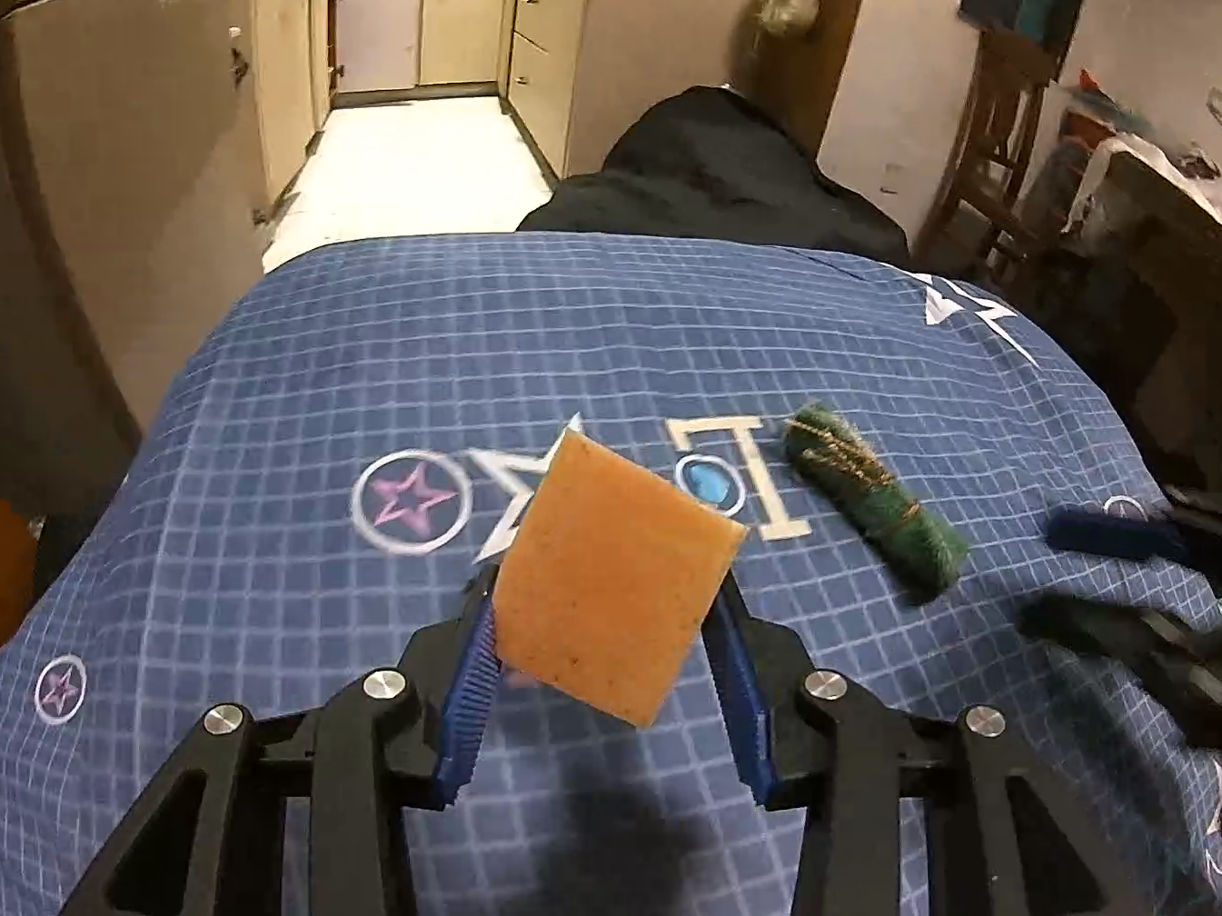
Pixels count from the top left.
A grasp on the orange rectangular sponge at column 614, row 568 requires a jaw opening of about 37 mm.
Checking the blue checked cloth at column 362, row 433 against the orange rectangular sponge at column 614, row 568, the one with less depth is the orange rectangular sponge.
